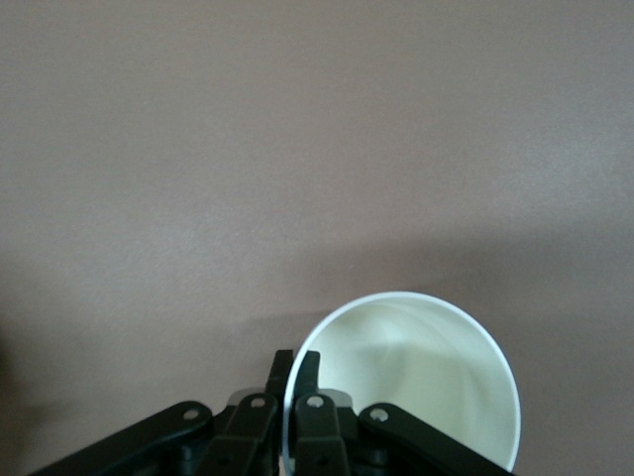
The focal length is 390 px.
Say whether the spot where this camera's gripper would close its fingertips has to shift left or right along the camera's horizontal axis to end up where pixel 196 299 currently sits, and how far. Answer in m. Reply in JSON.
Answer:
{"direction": "left", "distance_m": 0.060}

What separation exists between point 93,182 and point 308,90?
13.7cm

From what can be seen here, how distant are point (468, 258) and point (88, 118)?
23.4 centimetres

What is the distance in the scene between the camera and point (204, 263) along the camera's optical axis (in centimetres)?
21.9

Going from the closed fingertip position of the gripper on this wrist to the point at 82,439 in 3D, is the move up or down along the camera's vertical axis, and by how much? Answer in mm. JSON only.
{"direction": "down", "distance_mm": 52}

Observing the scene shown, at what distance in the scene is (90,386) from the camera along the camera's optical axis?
22.1 cm

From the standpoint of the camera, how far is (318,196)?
0.217 m

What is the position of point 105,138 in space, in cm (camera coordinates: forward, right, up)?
(22.4, -12.6, 6.1)

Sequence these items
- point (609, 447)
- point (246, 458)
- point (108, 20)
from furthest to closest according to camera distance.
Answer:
point (108, 20) > point (609, 447) > point (246, 458)

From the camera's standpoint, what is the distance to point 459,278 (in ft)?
0.696

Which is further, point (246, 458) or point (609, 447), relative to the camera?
point (609, 447)

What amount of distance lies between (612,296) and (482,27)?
0.543ft

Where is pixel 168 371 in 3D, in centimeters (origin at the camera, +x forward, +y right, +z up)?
(21.9, -8.7, -7.4)

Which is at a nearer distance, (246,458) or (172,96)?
(246,458)

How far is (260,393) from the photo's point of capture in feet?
0.409

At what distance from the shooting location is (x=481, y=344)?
15.3cm

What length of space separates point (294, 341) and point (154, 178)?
124mm

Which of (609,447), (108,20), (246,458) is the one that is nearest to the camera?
(246,458)

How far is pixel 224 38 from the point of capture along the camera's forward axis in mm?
222

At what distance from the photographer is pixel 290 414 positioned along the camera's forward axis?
0.411 feet

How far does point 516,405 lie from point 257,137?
0.592 feet

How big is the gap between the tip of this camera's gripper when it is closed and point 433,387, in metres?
0.070

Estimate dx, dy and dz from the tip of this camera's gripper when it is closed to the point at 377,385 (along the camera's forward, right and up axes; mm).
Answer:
(43, 42, -15)

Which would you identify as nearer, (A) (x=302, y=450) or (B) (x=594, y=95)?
(A) (x=302, y=450)

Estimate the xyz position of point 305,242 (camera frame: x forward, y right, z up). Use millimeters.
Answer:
(217, -8, 0)

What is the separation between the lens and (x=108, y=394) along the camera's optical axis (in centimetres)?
22.0

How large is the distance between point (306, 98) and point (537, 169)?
13.5 cm
